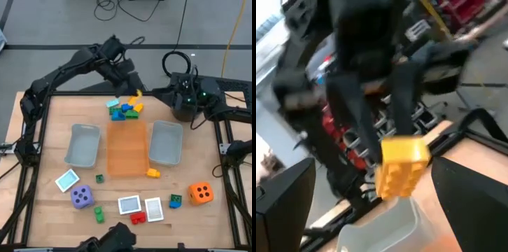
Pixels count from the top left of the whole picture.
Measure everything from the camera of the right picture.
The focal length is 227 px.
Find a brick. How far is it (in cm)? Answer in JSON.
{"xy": [401, 166], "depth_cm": 15.4}
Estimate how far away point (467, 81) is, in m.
3.248
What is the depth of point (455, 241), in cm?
39.3
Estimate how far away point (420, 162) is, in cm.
15.2
